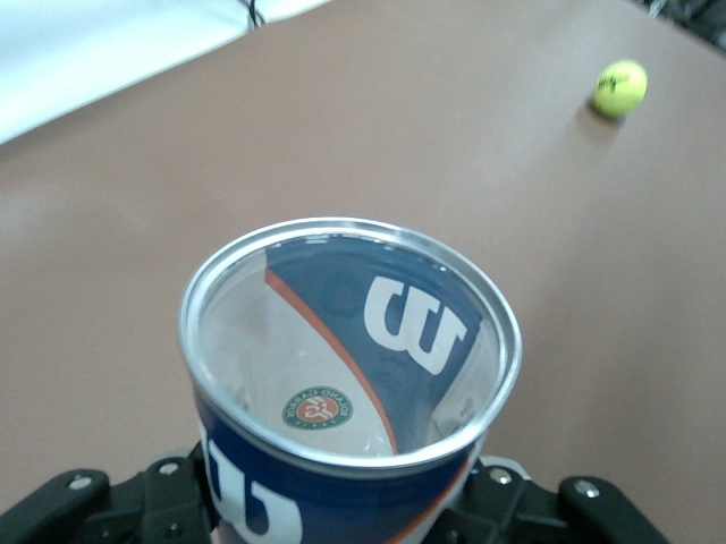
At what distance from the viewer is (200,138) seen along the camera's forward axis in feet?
1.482

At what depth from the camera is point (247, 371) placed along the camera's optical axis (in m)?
0.149

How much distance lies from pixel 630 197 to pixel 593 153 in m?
0.079

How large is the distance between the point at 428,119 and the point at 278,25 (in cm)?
23.8

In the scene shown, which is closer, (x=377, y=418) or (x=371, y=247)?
(x=371, y=247)

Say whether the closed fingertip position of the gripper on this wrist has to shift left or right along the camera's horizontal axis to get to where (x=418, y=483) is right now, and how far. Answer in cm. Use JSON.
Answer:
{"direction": "right", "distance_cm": 2.1}

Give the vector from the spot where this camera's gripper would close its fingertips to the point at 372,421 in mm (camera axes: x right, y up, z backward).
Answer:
(13, 7, -4)

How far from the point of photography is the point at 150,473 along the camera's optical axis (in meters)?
0.109

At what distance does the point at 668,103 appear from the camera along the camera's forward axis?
2.339 feet

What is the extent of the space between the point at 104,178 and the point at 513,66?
1.892ft

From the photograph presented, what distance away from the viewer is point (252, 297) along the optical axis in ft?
0.451

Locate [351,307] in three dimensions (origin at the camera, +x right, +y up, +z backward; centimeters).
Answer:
(-0.5, -1.1, -15.1)

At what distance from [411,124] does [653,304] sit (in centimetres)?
34.6

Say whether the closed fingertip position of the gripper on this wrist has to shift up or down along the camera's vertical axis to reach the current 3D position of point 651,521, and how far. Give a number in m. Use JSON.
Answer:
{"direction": "down", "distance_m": 0.139}

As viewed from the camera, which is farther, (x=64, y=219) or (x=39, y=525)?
(x=64, y=219)

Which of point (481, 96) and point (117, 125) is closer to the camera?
point (117, 125)

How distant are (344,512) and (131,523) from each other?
0.049m

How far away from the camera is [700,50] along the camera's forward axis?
2.760 feet

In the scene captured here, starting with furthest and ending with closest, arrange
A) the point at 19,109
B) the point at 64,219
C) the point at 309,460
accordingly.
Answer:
the point at 19,109 → the point at 64,219 → the point at 309,460

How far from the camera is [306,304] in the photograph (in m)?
0.148

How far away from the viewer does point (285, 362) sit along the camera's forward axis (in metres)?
0.157

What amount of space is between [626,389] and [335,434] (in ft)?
1.196

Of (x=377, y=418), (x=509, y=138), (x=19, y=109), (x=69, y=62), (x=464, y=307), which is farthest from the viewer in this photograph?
(x=509, y=138)

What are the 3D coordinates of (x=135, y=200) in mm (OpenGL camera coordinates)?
(-211, 70, -398)

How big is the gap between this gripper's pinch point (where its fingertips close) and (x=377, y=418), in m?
0.017

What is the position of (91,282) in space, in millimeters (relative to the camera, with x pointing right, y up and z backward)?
(-222, -5, -352)

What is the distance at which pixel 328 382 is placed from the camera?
0.540ft
